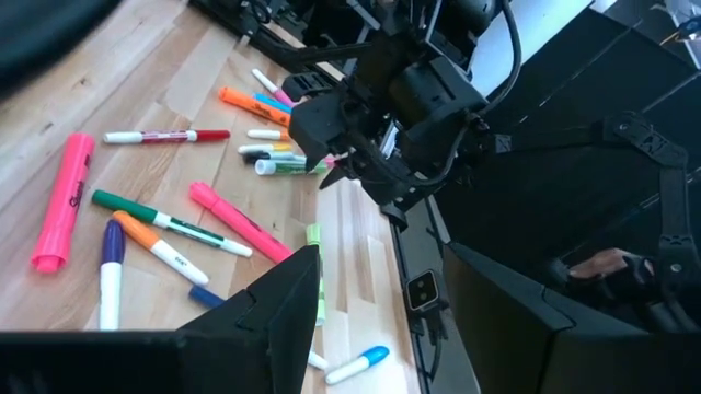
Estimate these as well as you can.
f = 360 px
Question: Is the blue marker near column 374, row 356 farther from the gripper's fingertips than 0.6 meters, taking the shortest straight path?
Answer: no

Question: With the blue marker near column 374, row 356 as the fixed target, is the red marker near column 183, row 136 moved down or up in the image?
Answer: down

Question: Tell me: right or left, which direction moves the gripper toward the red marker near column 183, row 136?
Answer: left

